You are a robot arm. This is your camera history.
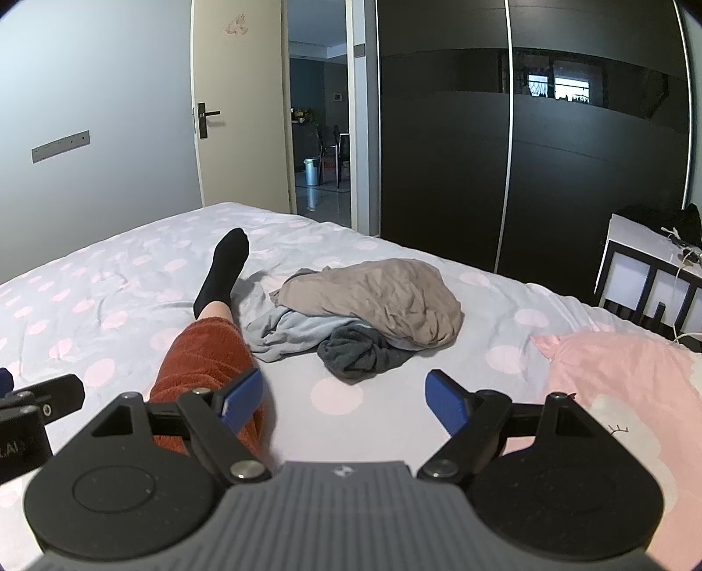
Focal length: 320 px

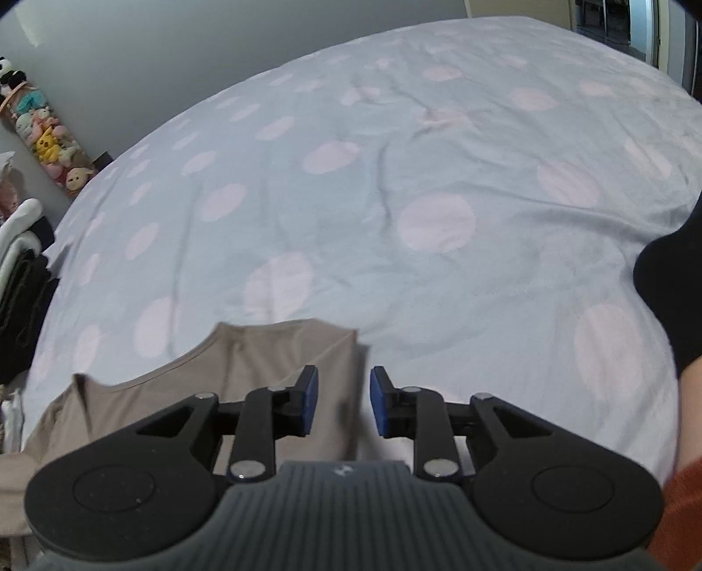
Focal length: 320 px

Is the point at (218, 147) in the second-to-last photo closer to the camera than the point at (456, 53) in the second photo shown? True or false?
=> False.
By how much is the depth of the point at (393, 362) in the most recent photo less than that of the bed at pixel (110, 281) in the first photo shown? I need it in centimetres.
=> 56.5 cm.
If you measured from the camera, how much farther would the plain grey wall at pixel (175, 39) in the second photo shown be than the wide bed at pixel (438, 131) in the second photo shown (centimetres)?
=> About 79.2 cm.
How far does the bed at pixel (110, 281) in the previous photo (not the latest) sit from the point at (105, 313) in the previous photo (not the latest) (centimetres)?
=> About 20.5 cm.
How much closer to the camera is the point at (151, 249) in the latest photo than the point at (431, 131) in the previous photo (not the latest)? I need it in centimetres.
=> 125.9 cm.
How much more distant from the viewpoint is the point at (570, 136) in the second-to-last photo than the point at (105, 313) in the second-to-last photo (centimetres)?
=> About 47.5 cm.
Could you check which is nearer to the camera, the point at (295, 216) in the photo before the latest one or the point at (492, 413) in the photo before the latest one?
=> The point at (492, 413) in the photo before the latest one.
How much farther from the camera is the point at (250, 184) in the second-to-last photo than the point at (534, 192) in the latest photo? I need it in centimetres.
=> 214.1 cm.
